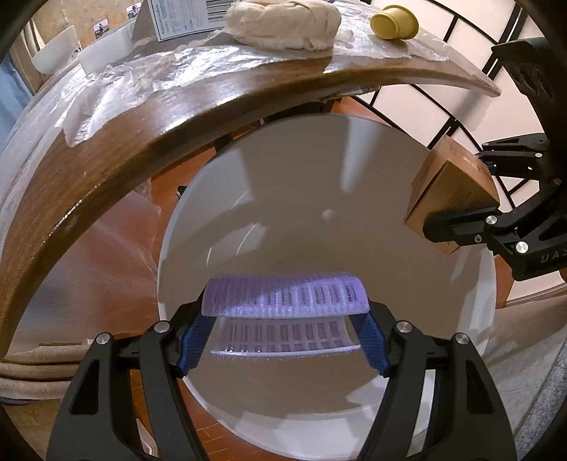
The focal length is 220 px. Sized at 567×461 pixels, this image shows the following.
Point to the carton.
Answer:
(450, 191)

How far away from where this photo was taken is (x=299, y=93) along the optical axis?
0.242ft

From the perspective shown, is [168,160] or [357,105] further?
[357,105]

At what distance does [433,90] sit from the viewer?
30.52 inches

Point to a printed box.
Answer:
(180, 15)

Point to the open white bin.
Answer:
(331,428)

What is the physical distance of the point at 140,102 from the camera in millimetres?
66

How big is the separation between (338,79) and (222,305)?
0.109m

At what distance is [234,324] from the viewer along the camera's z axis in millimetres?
98

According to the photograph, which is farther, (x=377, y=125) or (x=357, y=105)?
(x=357, y=105)

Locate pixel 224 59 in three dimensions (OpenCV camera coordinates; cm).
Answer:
(-2.6, -7.9, 7.5)

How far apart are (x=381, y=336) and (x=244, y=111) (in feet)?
0.316

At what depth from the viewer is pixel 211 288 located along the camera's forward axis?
0.090 m

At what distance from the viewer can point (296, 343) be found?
3.58 inches

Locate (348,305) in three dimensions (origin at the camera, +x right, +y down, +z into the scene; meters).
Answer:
(0.027, 0.030, 0.082)

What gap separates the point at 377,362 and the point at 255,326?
0.193 feet

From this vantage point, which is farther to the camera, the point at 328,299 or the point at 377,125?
the point at 377,125

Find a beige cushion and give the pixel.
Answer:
(38, 369)

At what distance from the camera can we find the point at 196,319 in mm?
79

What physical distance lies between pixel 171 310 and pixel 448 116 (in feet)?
4.433

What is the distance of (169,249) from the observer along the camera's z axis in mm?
128
